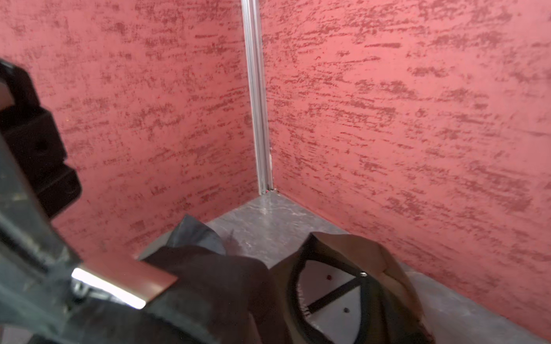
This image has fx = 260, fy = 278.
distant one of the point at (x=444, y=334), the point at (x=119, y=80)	point at (x=119, y=80)
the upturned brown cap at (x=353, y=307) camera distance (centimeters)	47.7
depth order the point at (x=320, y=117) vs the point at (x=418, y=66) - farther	point at (x=320, y=117)
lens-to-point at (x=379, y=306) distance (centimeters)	44.8
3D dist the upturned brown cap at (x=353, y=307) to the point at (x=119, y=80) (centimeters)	63.2
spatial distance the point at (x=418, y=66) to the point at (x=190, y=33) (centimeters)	48.4
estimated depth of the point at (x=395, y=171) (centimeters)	54.3
